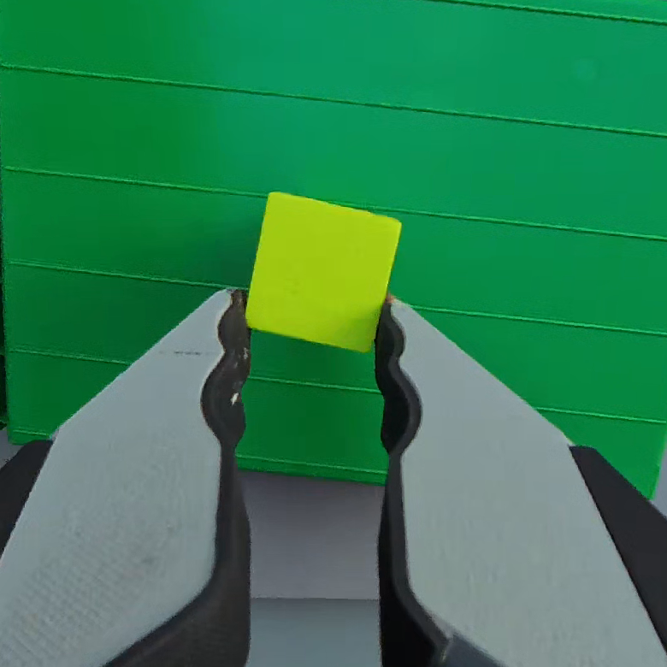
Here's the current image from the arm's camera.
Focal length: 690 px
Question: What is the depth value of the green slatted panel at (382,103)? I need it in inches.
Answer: about 9.6 in

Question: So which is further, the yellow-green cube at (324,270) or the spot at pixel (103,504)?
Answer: the yellow-green cube at (324,270)

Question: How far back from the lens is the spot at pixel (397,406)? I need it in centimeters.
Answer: about 10.7 cm

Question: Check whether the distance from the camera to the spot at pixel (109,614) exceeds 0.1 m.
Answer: nope

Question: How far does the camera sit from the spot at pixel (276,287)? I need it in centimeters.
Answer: about 13.2 cm

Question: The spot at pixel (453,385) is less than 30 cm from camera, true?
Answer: yep

